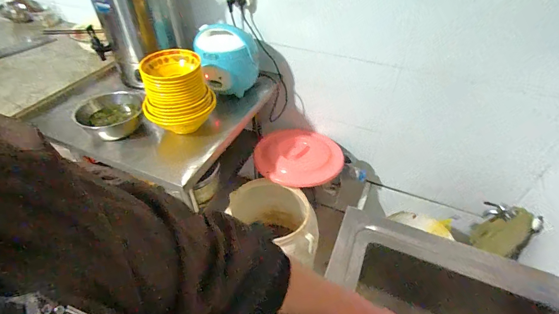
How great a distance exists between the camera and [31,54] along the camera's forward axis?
1.556 meters

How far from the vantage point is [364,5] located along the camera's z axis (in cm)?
102.7

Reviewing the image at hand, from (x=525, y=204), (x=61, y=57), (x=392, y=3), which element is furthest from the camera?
(x=61, y=57)

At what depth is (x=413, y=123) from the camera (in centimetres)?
132.7

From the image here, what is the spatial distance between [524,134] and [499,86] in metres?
0.196

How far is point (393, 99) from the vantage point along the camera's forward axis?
1304mm

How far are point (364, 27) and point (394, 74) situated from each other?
9.47 inches

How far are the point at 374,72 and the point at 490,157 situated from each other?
0.567m

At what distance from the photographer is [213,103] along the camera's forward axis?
948 mm

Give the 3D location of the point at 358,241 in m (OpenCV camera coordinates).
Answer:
(0.186, 0.200, 0.705)

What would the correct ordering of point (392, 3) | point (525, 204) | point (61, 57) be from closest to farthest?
1. point (392, 3)
2. point (525, 204)
3. point (61, 57)

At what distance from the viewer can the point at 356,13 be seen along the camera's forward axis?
1.062 metres

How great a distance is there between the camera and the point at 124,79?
4.207ft

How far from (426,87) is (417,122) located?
166 millimetres

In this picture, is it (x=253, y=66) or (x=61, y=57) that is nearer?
(x=253, y=66)

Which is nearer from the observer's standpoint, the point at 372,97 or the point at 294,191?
the point at 294,191

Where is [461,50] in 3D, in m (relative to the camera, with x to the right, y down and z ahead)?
(0.640, -0.375, 1.052)

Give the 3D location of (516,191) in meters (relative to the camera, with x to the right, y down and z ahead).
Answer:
(0.893, 0.128, 1.125)

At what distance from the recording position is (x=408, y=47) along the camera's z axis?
3.683 feet

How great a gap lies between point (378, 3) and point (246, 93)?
56.3cm

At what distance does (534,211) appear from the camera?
1091 millimetres

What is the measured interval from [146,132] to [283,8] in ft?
2.222

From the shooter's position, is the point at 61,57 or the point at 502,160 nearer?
the point at 502,160
